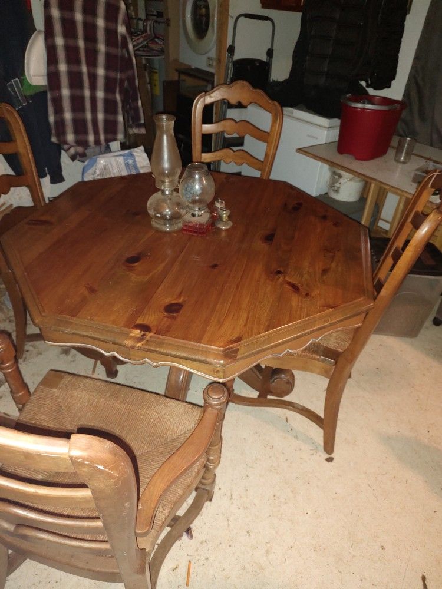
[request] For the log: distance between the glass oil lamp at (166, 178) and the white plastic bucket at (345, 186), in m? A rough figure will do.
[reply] Around 1.9 m.
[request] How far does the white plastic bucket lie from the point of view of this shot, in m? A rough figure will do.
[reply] Around 3.4 m.
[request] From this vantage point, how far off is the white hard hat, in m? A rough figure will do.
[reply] Around 2.5 m.
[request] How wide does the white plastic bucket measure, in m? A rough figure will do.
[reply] Around 0.3 m.
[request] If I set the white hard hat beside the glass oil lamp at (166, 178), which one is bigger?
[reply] The glass oil lamp.
